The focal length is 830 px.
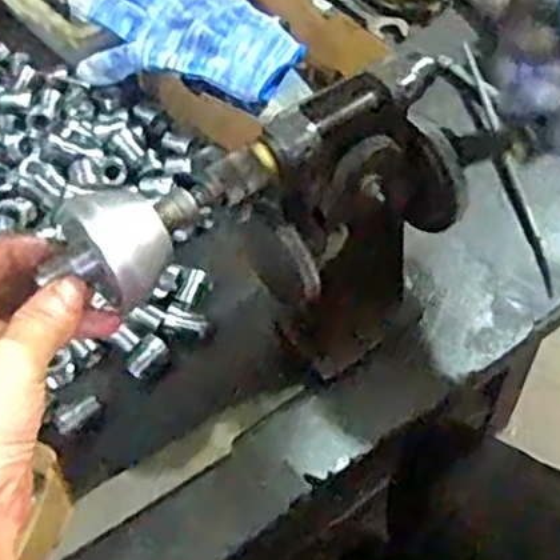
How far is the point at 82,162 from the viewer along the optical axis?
560 millimetres

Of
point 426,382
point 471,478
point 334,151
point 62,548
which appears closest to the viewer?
point 334,151

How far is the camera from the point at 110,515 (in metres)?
0.450

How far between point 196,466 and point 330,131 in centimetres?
20.2

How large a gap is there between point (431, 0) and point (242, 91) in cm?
21.9

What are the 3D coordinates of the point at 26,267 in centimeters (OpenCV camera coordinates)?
(-10.1, -0.5, 33.6)

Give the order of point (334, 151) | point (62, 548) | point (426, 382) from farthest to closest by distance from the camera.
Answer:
point (426, 382), point (62, 548), point (334, 151)

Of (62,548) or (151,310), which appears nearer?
(62,548)

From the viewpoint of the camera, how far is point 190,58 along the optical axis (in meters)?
0.603

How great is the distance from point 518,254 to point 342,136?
218 millimetres

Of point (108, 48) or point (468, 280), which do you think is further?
point (108, 48)

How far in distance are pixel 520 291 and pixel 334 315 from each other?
5.06 inches

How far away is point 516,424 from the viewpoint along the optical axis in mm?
1144

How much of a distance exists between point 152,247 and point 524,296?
29.1 centimetres

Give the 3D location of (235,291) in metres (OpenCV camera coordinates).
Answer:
(-0.028, 0.007, 0.524)

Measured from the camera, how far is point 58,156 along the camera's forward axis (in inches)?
21.64

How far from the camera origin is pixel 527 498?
0.593 metres

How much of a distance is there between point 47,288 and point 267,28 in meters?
0.350

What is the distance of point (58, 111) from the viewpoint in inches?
24.14

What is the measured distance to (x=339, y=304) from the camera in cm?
52.4

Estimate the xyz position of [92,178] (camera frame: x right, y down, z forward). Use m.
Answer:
(-0.124, -0.068, 0.556)

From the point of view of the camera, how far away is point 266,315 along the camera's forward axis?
1.703 feet

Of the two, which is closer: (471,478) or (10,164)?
(10,164)
